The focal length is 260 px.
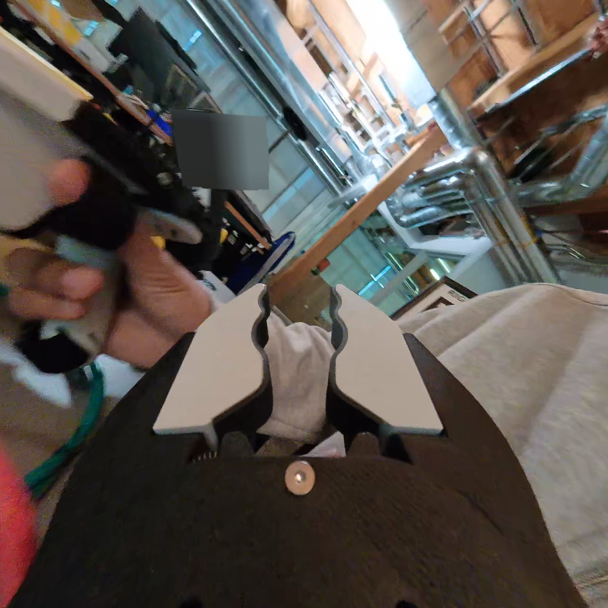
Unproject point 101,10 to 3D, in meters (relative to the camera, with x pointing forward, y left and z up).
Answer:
(1.705, 1.356, 1.963)

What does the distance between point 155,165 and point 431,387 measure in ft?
0.482

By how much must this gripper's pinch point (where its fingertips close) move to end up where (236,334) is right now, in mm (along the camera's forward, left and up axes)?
(-53, 23, -20)

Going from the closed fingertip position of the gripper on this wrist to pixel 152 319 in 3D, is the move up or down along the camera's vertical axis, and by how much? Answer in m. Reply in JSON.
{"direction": "down", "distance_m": 0.018}

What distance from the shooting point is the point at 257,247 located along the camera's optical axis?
184.6cm

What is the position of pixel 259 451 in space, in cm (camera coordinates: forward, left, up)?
(25.2, 4.4, -14.5)

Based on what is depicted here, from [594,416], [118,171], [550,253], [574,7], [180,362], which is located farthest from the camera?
[550,253]

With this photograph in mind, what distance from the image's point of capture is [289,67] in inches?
159.18

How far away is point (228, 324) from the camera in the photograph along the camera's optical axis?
0.318 feet

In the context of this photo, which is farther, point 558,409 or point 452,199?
point 452,199

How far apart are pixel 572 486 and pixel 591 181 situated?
2.623m

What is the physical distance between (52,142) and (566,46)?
9.452 ft

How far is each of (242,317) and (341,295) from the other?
0.044 meters

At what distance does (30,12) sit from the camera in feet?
4.694

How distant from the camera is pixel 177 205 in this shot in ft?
0.450

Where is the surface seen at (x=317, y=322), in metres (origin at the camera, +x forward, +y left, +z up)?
(4.644, -0.251, -0.331)

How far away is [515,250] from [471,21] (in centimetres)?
207.2

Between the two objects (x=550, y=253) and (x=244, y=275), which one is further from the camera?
(x=550, y=253)

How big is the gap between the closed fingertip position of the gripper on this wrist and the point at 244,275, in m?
1.911

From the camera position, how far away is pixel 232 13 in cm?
408.6

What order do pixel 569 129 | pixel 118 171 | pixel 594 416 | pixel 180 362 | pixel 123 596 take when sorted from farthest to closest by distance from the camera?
1. pixel 569 129
2. pixel 594 416
3. pixel 118 171
4. pixel 180 362
5. pixel 123 596

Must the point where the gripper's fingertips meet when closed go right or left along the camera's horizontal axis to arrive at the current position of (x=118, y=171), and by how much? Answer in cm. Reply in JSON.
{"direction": "left", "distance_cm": 8.1}

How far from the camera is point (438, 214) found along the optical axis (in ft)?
10.962

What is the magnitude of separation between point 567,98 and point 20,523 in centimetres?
362.3

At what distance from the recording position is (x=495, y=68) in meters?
2.362

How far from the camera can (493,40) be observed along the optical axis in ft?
7.454
